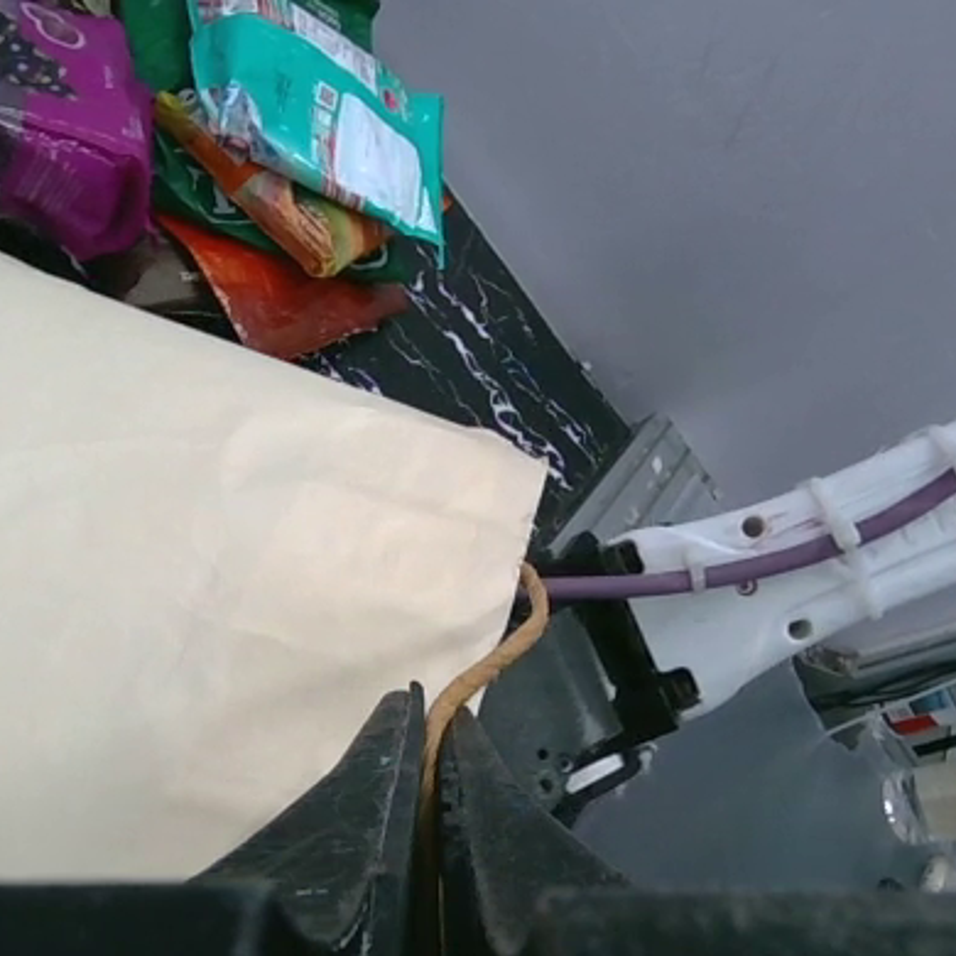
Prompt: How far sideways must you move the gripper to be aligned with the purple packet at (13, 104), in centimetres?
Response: 18.0 cm left, roughly.

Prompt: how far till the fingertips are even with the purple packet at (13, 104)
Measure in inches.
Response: Roughly 13.0 in.

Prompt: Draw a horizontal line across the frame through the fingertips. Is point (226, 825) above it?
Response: No.

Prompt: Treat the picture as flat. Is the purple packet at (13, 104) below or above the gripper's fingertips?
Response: The purple packet at (13, 104) appears above the gripper's fingertips in the picture.

